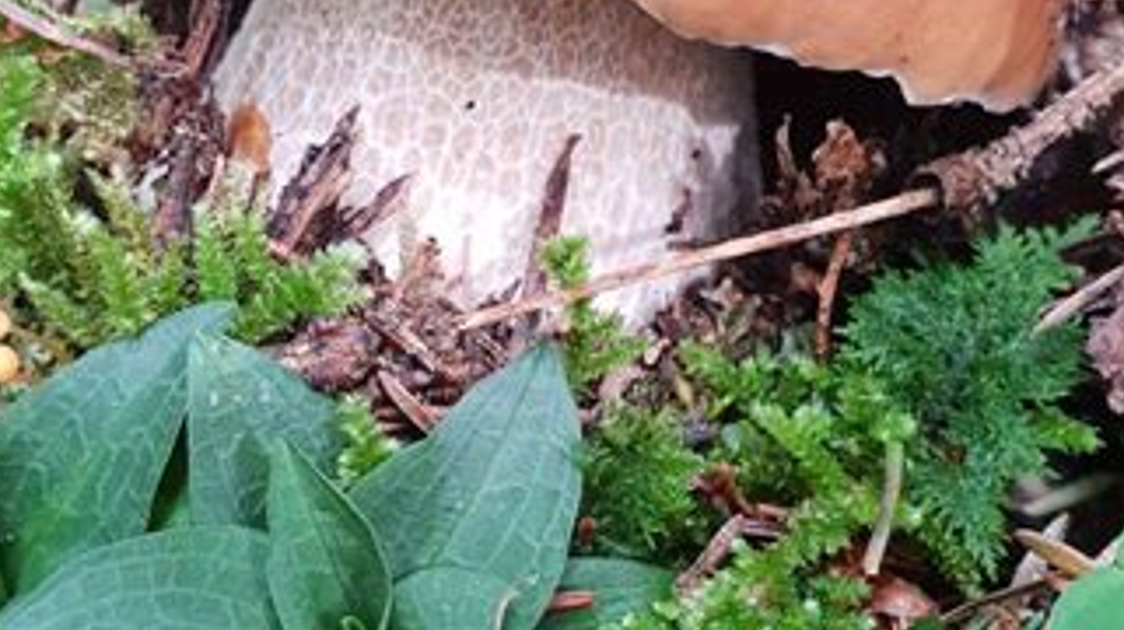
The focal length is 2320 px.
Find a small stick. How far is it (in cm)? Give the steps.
Location: (702, 257)
Edge pixels: (460, 323), (936, 194)
Apparent size = sqrt((936 - 460)^2 + (323 - 194)^2) = 493 px
Actual size: about 5.8 cm
Distance from the camera = focal length * actual size / apparent size = 2320 * 5.8 / 493 = 27.3 cm
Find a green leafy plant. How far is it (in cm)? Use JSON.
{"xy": [344, 589], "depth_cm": 23.3}
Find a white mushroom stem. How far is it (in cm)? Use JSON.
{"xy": [484, 89], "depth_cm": 26.7}
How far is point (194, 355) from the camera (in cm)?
24.0
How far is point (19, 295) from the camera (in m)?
0.279
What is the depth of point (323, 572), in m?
0.231
